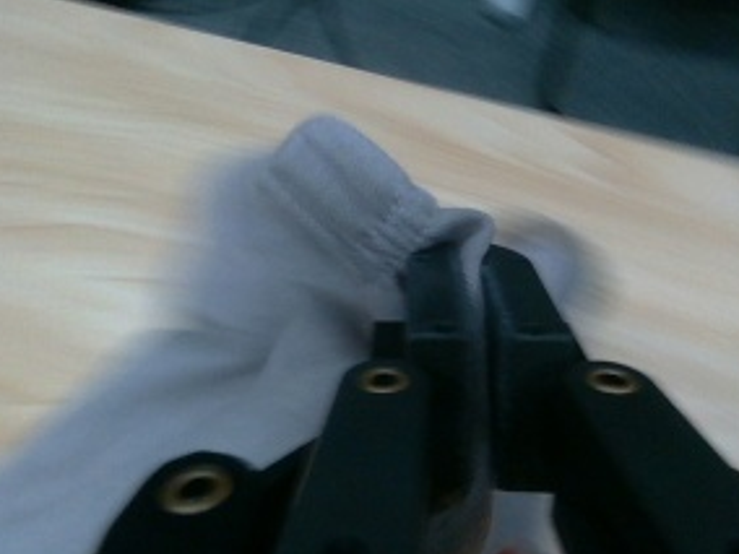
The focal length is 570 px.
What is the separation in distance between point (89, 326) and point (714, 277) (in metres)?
0.231

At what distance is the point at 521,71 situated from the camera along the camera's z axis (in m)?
1.175

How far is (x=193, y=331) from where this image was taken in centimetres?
20.1

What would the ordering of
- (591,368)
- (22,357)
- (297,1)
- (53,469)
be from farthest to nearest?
(297,1)
(22,357)
(53,469)
(591,368)

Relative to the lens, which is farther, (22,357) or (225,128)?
(225,128)

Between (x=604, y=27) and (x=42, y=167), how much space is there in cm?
130.9

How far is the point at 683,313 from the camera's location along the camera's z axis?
201mm

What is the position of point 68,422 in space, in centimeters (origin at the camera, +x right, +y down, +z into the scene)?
(-9.4, 4.6, 18.4)

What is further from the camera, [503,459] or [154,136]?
[154,136]

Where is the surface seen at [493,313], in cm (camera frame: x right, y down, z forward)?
(1.9, 0.6, 8.8)

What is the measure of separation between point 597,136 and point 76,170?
8.97 inches

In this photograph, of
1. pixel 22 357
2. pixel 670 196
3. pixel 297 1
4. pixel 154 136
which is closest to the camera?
pixel 22 357

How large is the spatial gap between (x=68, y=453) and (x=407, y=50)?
1186 millimetres

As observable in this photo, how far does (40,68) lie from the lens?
0.282 metres

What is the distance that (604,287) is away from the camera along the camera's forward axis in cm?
20.8

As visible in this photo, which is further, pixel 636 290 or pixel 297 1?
pixel 297 1

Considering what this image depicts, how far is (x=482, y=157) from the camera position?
0.245m

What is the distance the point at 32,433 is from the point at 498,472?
0.161 metres

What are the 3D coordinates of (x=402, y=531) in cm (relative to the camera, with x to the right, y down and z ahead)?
(0.3, 2.3, 5.0)

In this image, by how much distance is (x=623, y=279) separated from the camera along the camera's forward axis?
0.209 m

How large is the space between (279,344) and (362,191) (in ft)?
0.211

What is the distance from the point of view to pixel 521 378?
0.079m

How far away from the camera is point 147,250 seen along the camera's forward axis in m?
0.221
